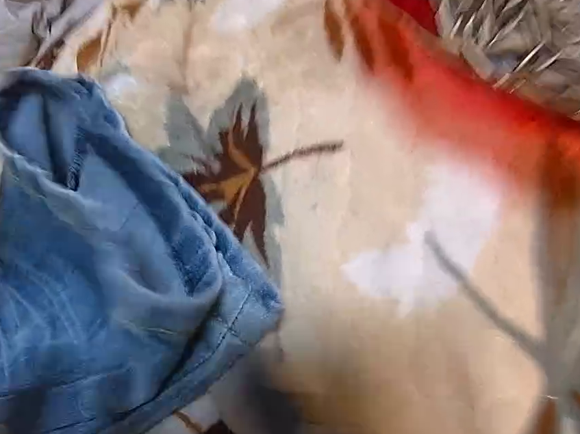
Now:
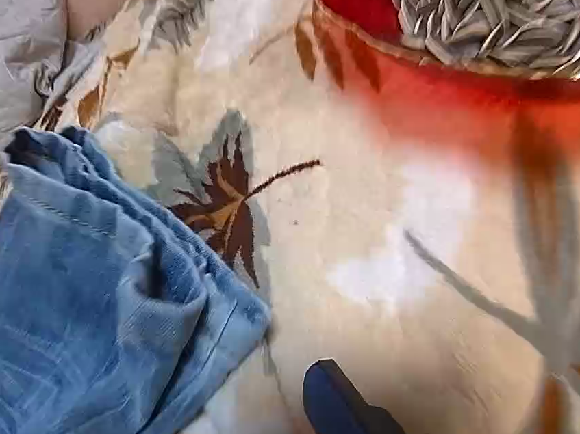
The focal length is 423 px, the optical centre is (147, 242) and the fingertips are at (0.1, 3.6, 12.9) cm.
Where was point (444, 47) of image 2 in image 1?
[480, 55]
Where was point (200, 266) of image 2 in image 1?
[213, 244]
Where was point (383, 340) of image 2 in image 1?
[395, 340]
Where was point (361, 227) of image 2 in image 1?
[382, 222]
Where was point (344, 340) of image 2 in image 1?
[356, 335]
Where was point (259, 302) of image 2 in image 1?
[273, 287]
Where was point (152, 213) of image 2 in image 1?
[164, 178]
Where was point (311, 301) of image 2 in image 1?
[326, 290]
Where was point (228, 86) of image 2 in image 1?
[245, 51]
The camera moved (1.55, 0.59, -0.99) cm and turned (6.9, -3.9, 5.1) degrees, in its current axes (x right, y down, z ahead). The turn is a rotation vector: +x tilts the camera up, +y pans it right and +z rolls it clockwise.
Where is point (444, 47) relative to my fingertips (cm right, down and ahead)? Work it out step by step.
Same point in image 1: (480, 55)
Lens distortion: too large to triangulate
Depth by eye ≈ 12.7 cm
Right of the camera ≈ 12.2 cm
Down from the camera ≈ -8.0 cm
Offset = (right, down, depth) - fingertips = (12.2, -8.0, 12.7) - (0.1, 3.6, 12.9) = (12.1, -11.6, -0.2) cm
Would closing now pinch that exact spot? no
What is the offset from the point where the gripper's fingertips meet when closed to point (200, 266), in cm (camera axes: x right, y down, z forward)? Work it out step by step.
Same point in image 1: (213, 244)
Lens distortion: small
With the camera's turn undone = (213, 244) rotated by (-6.9, 3.9, -5.1) degrees = (246, 288)
Parallax in x = 246 - 200 = 46 px
Pixels from centre = 246 - 147 = 99 px
Depth = (focal length * move right - pixels from centre * move ahead) / parallax = (423 * 1.55 - 99 * (-0.99)) / 46 = (655.65 - (-98.01)) / 46 = 753.66 / 46 = 16.4 cm
Right of the camera = (x - centre x) * depth / focal length = (200 - 147) * 16.4 / 423 = 2.1 cm
Down from the camera = (y - centre y) * depth / focal length = (266 - 242) * 16.4 / 423 = 0.9 cm
Offset = (right, down, depth) - fingertips = (2.1, 0.9, 16.4) - (0.1, 3.6, 12.9) = (2.0, -2.7, 3.5) cm
Would closing now pinch that exact spot? no
